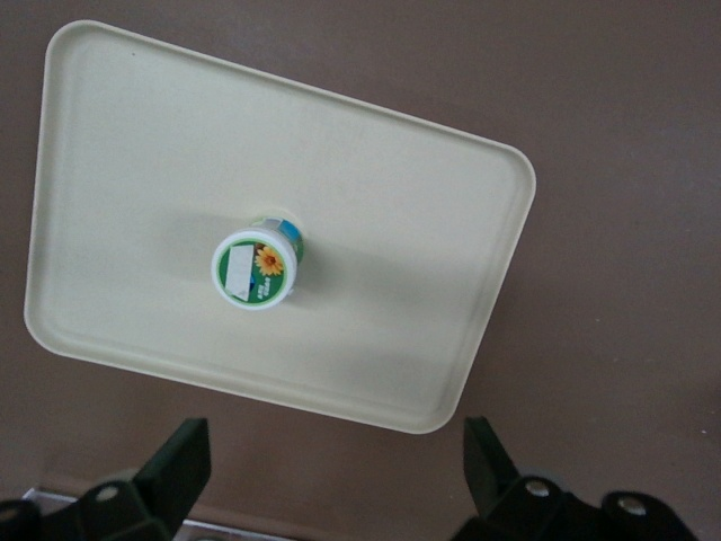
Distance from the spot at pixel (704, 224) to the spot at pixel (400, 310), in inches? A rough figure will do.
11
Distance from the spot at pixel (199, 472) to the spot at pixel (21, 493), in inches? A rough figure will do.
17
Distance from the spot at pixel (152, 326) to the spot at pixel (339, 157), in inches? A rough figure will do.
9
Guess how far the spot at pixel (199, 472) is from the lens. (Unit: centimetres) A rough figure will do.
13
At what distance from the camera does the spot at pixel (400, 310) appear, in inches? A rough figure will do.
15
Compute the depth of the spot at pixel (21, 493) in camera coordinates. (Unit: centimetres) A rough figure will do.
41
